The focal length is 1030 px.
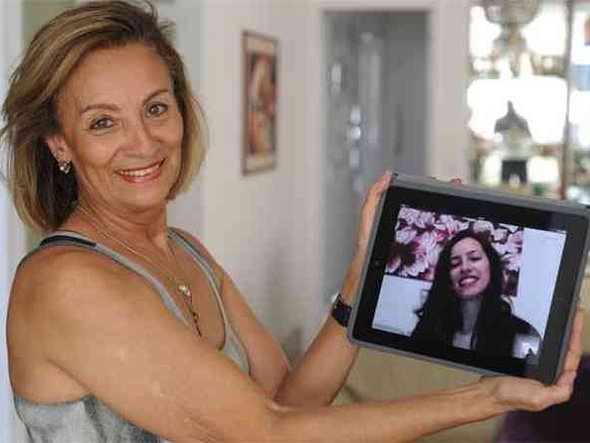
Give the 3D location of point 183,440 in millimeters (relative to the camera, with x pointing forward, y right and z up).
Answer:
(1223, -132, -260)

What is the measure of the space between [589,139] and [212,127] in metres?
3.80

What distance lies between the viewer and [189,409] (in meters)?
1.20

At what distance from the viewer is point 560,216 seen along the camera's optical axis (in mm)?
1196

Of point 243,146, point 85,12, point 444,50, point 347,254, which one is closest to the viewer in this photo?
point 85,12

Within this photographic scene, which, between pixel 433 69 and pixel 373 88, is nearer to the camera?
pixel 433 69

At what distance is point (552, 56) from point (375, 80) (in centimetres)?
174

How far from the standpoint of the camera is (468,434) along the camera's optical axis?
285cm

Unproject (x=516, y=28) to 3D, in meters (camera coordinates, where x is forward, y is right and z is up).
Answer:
(6.41, 1.38, 1.20)

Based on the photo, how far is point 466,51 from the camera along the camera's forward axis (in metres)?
6.40

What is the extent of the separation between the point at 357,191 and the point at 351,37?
1.26 metres

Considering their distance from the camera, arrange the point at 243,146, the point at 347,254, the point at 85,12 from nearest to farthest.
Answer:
the point at 85,12 < the point at 243,146 < the point at 347,254

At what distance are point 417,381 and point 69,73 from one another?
192cm

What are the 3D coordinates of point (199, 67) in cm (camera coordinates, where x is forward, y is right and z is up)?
(427, -40, 64)

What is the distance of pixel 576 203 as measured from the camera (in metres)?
1.19

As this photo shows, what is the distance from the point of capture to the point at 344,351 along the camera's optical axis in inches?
59.8

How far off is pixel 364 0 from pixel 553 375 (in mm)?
5331

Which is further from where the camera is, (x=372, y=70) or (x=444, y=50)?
(x=372, y=70)

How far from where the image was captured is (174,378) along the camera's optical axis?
47.1 inches

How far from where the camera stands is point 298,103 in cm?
639

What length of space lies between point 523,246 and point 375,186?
0.21 meters

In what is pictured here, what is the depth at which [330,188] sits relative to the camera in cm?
695

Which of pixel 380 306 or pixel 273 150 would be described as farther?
pixel 273 150
